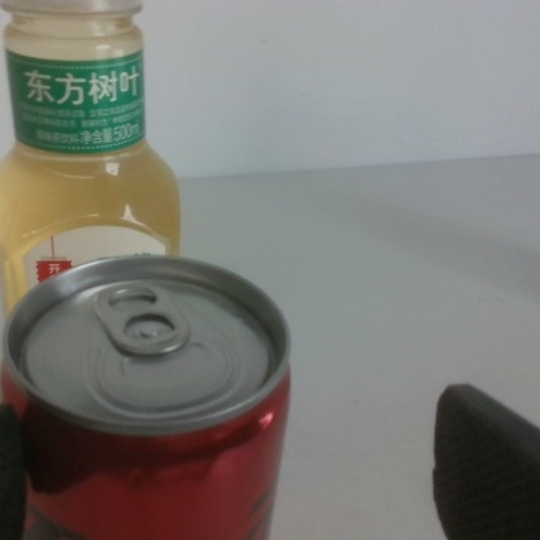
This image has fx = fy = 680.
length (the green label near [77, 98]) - 0.04 meters
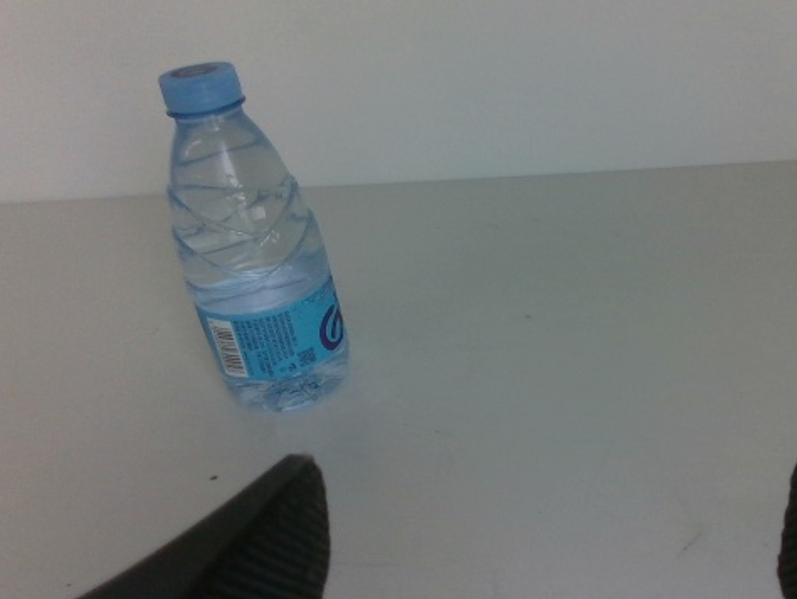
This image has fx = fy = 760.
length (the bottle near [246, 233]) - 0.17 meters
